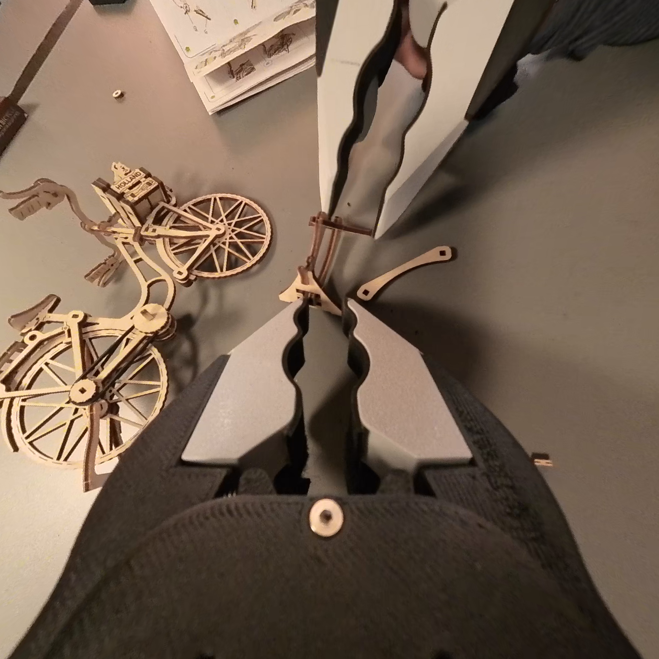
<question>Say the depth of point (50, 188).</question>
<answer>About 0.142 meters.</answer>
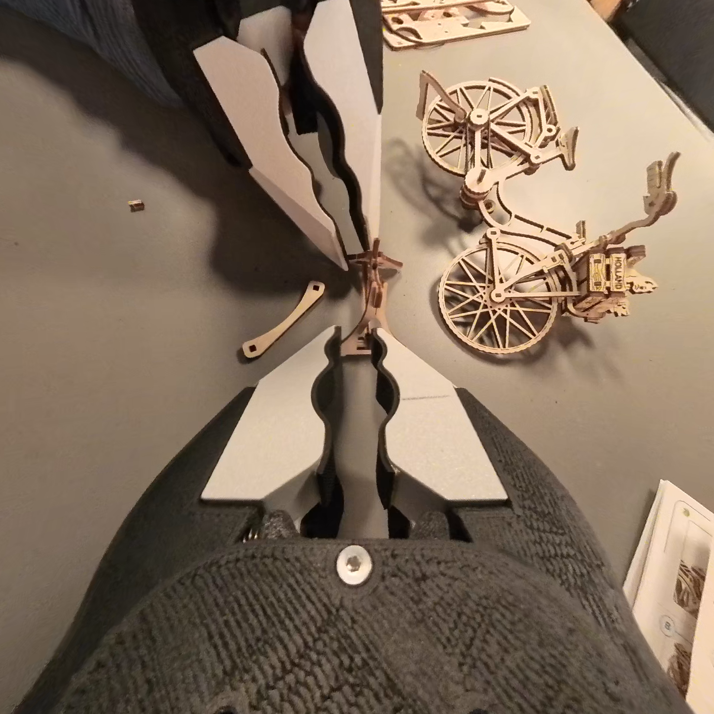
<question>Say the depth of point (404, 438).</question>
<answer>About 0.078 meters.</answer>
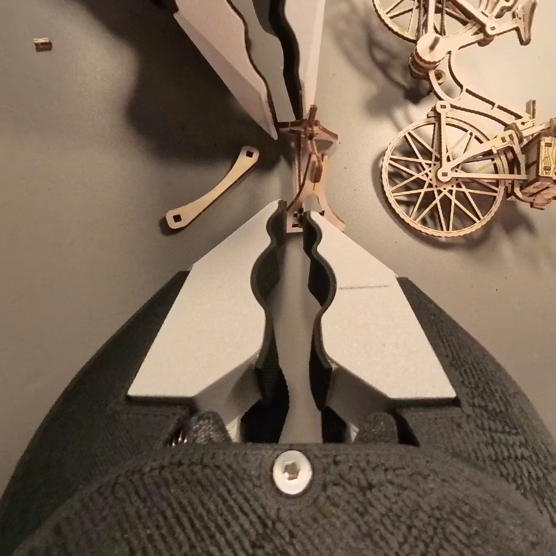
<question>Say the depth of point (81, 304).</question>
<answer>About 0.137 meters.</answer>
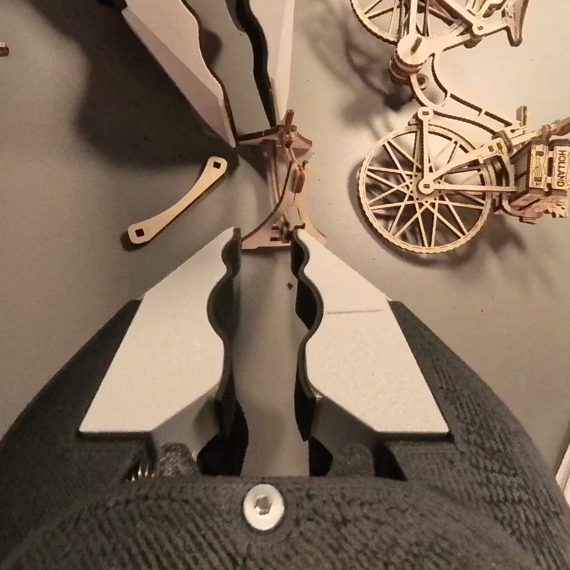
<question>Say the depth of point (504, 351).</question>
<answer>About 0.179 meters.</answer>
